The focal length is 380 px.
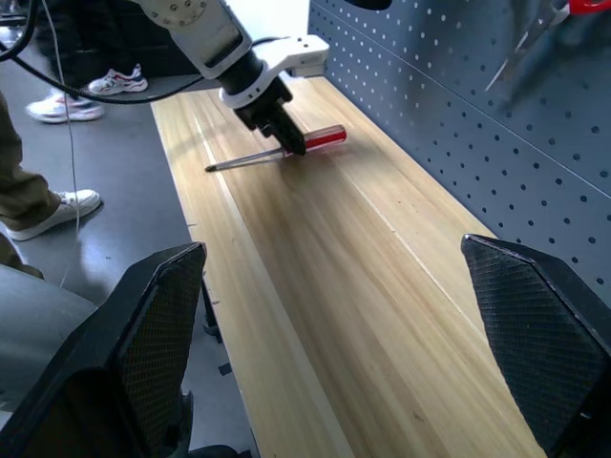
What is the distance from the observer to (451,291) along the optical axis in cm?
32.7

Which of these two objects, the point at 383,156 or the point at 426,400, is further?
the point at 383,156

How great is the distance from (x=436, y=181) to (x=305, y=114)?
20.4cm

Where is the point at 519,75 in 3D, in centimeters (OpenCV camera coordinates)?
(18.7, -12.8, 31.7)

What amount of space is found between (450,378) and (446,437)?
0.139 feet

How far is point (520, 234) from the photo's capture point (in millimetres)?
362

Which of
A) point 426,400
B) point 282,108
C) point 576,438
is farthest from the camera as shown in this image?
point 282,108

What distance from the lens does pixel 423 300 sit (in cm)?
32.0

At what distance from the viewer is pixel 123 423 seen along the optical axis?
0.061m

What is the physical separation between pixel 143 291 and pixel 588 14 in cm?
33.9

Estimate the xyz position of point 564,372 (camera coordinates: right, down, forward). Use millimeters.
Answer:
(47, 26, 65)

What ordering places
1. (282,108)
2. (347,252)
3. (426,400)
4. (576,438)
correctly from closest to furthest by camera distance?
(576,438)
(426,400)
(347,252)
(282,108)

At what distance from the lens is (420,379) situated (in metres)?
0.268

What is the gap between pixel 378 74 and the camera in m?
0.502

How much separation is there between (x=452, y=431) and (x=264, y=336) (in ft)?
0.471

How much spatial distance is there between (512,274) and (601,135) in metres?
0.275

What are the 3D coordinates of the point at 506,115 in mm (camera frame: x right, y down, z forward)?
(188, -101, 341)

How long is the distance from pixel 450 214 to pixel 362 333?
184mm

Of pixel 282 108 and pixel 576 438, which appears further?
pixel 282 108

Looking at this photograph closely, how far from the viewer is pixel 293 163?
450mm

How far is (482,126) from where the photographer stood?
36.8 centimetres

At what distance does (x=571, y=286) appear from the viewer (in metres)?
0.069
